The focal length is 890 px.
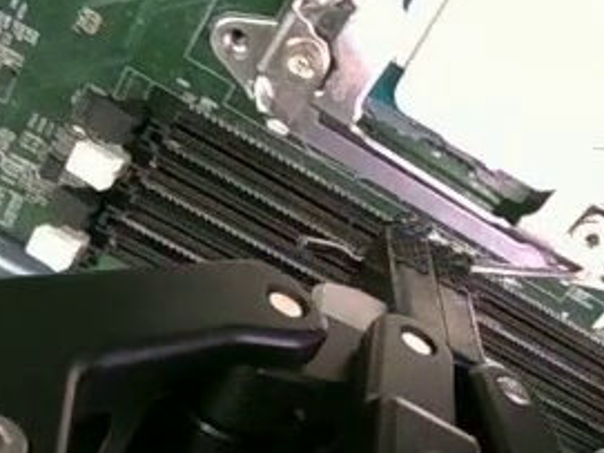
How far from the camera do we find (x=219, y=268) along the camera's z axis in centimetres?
11.3

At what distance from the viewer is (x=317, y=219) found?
18.9 cm

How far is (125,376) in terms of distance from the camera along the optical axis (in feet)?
0.298

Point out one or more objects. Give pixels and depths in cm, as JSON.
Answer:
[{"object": "motherboard socket", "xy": [302, 59], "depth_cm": 17.1}]

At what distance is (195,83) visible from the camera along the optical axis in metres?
0.179

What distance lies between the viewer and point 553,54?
6.49 inches

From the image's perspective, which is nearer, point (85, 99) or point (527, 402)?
point (527, 402)

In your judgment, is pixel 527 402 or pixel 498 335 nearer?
pixel 527 402

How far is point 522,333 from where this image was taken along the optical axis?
0.645ft

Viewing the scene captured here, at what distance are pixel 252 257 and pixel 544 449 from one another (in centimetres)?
9.5

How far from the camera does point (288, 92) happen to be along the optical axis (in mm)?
176

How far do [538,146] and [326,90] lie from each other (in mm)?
42

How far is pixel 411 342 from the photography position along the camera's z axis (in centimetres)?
11.8

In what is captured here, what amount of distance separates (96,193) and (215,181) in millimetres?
24

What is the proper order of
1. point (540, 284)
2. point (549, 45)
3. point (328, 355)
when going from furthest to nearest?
point (540, 284) > point (549, 45) > point (328, 355)

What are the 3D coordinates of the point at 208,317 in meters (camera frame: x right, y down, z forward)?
(-0.011, 0.011, 0.102)

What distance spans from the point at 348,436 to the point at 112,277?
32 millimetres

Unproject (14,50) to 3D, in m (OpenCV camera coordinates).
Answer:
(-0.055, -0.033, 0.178)
